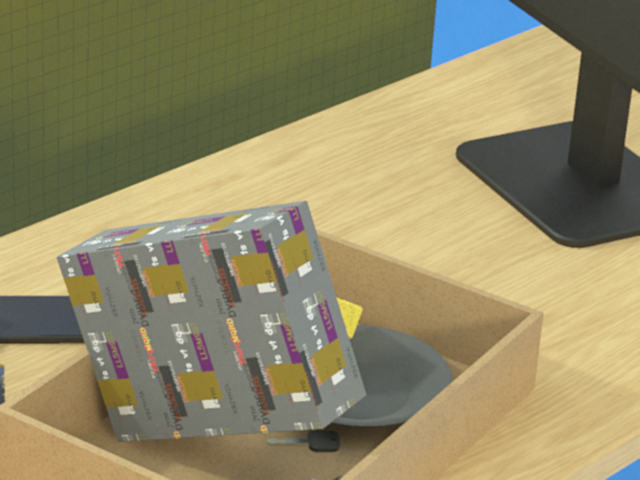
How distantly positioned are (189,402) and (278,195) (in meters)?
0.475

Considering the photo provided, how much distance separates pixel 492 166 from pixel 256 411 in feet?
1.994

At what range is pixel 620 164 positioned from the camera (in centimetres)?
212.7

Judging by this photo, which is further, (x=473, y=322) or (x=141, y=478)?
(x=473, y=322)

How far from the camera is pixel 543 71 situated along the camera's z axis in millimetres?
2381

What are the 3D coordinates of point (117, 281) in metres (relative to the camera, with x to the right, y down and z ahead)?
(-0.153, 0.031, 1.656)

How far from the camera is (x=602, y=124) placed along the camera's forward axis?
2.100 metres

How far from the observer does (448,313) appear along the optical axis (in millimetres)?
1836

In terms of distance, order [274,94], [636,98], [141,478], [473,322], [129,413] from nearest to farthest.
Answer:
1. [141,478]
2. [129,413]
3. [473,322]
4. [636,98]
5. [274,94]

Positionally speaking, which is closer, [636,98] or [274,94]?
[636,98]

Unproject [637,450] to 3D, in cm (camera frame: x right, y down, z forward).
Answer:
(26.0, 17.2, 178.8)

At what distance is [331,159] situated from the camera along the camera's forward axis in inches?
85.47

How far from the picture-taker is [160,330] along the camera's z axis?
1.649 meters

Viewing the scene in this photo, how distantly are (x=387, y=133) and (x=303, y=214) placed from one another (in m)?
0.637

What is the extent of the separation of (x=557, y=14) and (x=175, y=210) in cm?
41.6

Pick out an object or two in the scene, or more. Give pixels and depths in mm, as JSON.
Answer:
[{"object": "key", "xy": [312, 441], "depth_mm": 1730}]

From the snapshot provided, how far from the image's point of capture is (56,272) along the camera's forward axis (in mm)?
1950

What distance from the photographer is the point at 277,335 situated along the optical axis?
158.7 centimetres
